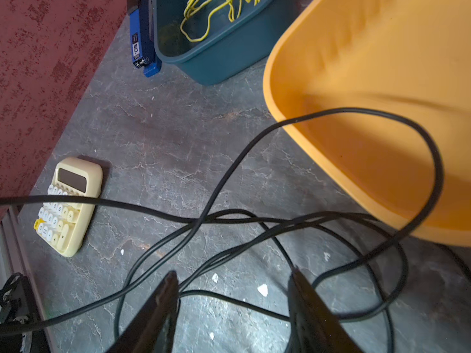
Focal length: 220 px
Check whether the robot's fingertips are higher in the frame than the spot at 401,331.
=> Yes
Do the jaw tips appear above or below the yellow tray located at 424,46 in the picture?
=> Below
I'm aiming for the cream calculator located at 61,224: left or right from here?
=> left
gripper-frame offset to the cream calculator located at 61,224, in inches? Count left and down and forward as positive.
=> [10, 5, 7]
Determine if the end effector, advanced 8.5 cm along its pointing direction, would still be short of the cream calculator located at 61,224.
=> Yes
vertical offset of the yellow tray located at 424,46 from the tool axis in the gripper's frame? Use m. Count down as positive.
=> -0.09
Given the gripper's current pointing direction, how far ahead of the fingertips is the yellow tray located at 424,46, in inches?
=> 5
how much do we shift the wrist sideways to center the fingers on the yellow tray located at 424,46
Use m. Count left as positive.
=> -0.16
